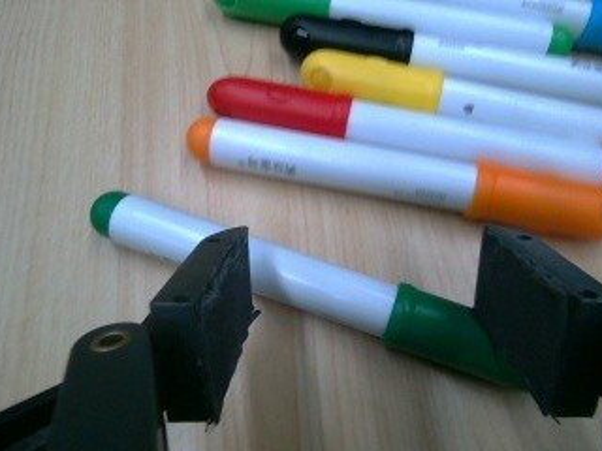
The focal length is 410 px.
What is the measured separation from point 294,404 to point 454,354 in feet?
0.144

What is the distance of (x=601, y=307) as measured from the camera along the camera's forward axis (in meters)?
0.059

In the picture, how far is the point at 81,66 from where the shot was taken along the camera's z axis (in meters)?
0.158

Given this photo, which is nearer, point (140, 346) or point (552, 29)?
point (140, 346)

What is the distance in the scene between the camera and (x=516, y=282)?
75 millimetres

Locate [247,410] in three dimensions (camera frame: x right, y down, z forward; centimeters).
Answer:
(-1.4, 4.9, 10.8)

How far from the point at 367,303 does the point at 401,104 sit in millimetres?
67

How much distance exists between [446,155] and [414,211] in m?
0.020

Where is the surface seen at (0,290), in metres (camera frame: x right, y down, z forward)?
(-0.087, 0.019, 0.124)

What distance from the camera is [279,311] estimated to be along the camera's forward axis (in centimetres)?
11.8

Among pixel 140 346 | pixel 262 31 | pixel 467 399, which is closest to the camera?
pixel 140 346

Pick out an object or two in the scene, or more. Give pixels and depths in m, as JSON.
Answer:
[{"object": "green marker", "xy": [318, 282], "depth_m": 0.108}]

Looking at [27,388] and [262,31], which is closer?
[27,388]

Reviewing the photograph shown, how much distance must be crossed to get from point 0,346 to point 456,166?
0.138 m

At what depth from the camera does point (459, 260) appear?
0.122 meters

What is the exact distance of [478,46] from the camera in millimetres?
137

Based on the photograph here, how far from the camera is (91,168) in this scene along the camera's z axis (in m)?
0.140

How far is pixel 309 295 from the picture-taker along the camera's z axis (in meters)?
0.109
